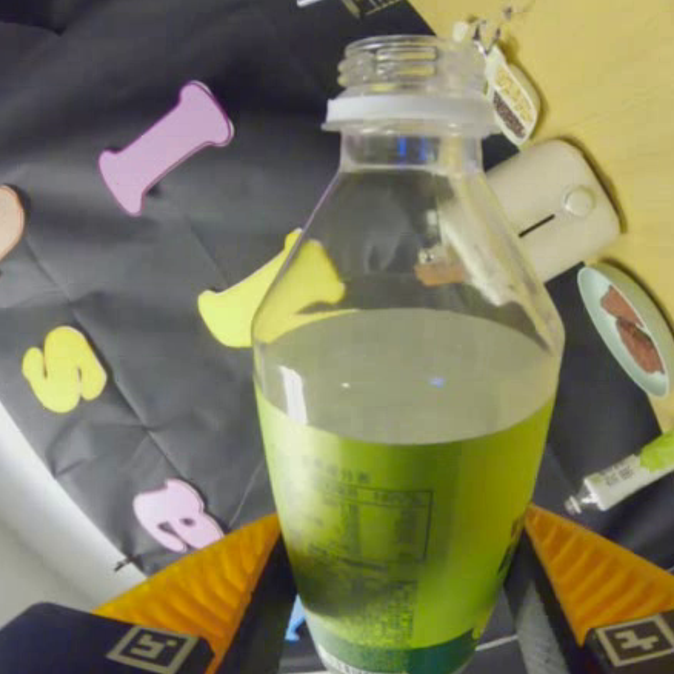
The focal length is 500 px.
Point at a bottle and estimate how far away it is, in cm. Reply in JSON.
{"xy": [403, 388], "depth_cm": 7.1}
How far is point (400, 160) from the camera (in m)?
0.08
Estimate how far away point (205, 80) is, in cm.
73.5
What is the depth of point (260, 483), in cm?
90.3
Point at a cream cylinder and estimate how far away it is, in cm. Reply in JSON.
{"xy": [557, 203], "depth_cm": 41.4}
